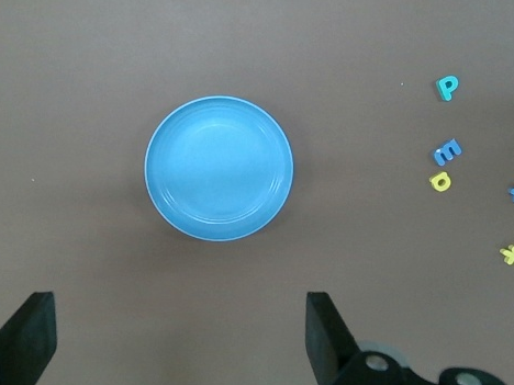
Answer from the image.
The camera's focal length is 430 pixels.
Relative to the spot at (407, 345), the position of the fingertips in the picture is higher.
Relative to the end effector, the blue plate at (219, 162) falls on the right.
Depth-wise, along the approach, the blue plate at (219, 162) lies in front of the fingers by 41.8 cm.
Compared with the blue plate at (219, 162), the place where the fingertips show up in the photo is lower.
